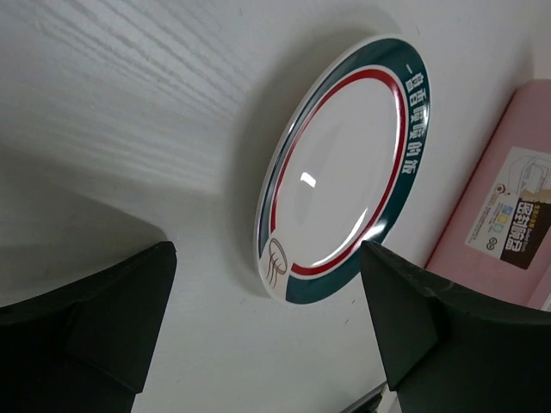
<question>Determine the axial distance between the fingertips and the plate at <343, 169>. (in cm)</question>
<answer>7.8</answer>
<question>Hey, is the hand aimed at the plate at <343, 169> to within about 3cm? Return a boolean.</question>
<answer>false</answer>
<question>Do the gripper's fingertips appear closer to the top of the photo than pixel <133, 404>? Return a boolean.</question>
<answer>true</answer>
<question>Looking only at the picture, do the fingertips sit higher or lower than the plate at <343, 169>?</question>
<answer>lower</answer>
